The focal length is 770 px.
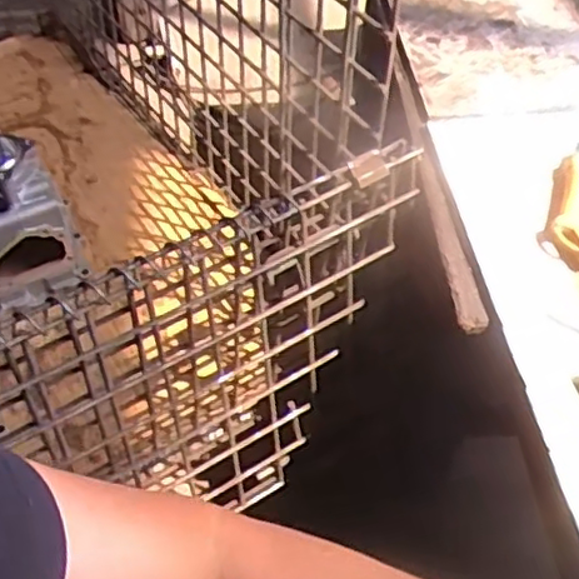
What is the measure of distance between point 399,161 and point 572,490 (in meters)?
0.336

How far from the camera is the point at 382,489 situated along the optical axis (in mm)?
950

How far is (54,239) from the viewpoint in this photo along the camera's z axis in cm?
99.4

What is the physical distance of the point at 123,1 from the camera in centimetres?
118.8

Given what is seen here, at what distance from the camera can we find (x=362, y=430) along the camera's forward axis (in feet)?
3.087

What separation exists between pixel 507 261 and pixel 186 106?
2.105ft

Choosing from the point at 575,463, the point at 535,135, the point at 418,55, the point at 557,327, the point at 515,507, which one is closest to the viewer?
the point at 575,463

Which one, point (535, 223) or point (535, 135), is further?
point (535, 135)

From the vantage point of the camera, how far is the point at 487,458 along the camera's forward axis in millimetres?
1033

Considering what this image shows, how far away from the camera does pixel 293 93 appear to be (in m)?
0.857

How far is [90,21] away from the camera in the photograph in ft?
4.225

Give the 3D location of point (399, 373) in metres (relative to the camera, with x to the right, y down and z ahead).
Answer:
(0.130, 0.098, 0.922)

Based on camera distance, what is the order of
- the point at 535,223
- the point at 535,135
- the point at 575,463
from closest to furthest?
the point at 575,463
the point at 535,223
the point at 535,135

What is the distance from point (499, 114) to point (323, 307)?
0.290 m

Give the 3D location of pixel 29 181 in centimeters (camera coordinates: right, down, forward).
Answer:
(-33.2, -13.7, 95.8)

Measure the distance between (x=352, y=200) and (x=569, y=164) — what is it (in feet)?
0.721

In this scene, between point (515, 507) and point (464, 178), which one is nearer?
point (464, 178)

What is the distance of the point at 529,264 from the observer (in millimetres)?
697

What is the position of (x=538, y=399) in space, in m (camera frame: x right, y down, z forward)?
(0.189, 0.083, 0.599)

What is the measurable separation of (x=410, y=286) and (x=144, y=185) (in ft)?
1.732

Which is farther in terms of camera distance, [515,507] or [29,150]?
[515,507]

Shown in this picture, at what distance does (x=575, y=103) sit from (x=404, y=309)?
0.293 meters

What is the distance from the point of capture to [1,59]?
4.497 ft
